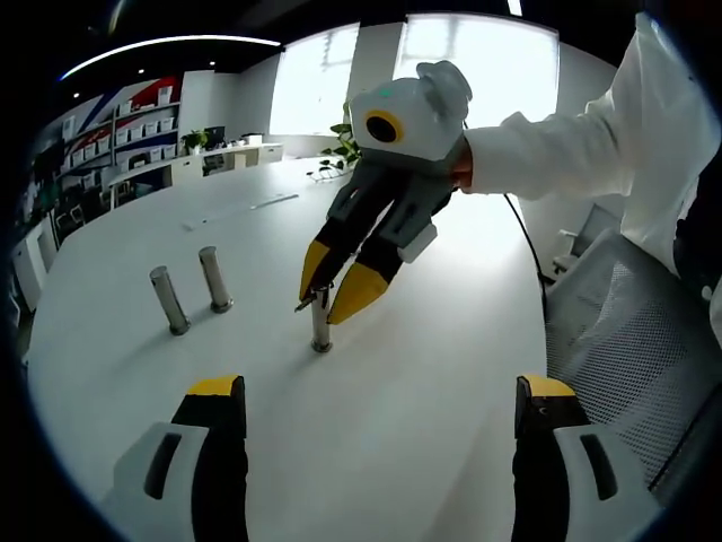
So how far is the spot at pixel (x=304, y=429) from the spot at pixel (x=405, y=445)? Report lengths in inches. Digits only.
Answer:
2.7
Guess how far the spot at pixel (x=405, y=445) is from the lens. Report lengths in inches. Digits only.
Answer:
5.2
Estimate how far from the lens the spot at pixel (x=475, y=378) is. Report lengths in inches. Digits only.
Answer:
7.3
